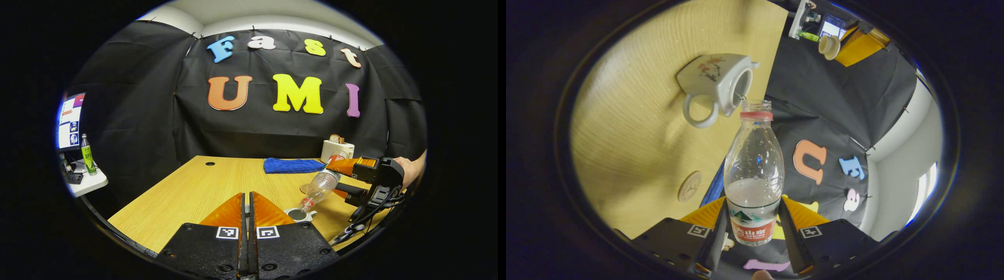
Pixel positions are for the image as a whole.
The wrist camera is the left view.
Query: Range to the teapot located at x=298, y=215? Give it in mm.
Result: 200 millimeters
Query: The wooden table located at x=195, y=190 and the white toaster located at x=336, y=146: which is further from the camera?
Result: the white toaster
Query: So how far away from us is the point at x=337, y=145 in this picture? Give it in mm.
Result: 553 millimeters
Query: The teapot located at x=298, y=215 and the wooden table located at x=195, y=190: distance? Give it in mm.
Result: 325 millimeters
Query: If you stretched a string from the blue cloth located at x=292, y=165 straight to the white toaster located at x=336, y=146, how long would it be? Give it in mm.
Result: 287 millimeters
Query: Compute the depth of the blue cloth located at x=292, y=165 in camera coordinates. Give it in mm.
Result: 591 millimeters
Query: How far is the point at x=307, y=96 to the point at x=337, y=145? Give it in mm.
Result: 402 millimeters
